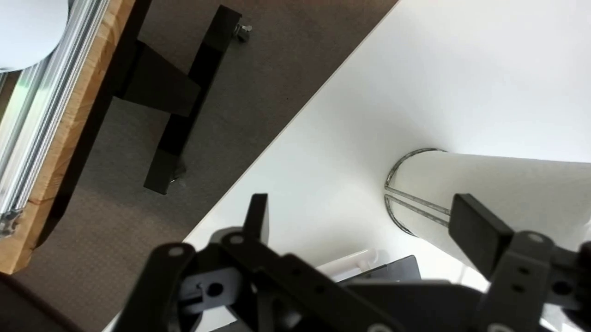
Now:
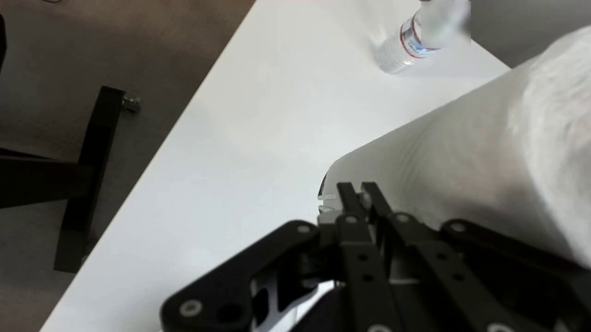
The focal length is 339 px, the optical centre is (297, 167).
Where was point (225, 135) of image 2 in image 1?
[425, 56]
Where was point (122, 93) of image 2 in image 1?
[238, 16]
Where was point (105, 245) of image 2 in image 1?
[267, 159]
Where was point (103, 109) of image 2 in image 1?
[217, 31]
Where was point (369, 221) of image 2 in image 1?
on the gripper
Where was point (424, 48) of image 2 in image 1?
out of view
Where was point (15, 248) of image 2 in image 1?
[108, 159]
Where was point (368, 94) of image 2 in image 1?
out of view
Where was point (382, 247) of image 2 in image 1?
on the gripper
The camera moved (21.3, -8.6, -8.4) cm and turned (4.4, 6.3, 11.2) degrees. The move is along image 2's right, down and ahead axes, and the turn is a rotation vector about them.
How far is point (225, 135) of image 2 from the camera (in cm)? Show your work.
Same point in image 1: (425, 56)
Lens distortion: small
Corrected for the turn = (425, 56) rotated by (-4.4, -6.3, -11.2) degrees = (362, 69)
Parallax in x = 362 - 225 = 137 px
Pixels from centre = 362 - 297 = 65 px
Depth = (focal length * move right - pixels from centre * move ahead) / parallax = (339 * 21.3 - 65 * (-8.4)) / 137 = (7220.7 - (-546)) / 137 = 7766.7 / 137 = 56.7 cm
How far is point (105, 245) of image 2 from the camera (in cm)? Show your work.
Same point in image 1: (267, 159)
Lens distortion: small
Corrected for the turn = (267, 159) rotated by (-4.4, -6.3, -11.2) degrees = (231, 195)
Parallax in x = 231 - 105 = 126 px
Pixels from centre = 231 - 297 = -66 px
Depth = (focal length * move right - pixels from centre * move ahead) / parallax = (339 * 21.3 - (-66) * (-8.4)) / 126 = (7220.7 - 554.4) / 126 = 6666.3 / 126 = 52.9 cm
